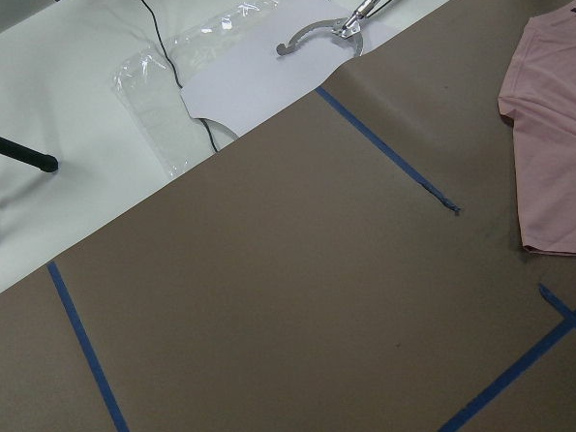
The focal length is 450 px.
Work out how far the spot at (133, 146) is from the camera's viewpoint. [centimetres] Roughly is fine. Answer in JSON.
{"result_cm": 75}
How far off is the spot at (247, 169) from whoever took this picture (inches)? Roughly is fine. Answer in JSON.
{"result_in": 22}
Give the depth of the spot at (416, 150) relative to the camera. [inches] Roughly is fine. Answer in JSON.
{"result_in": 21}
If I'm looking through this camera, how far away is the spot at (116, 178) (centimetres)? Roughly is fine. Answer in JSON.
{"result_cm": 73}
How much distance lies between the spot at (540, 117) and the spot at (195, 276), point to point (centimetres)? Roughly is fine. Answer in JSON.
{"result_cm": 44}
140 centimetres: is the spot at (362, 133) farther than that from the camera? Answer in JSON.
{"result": false}
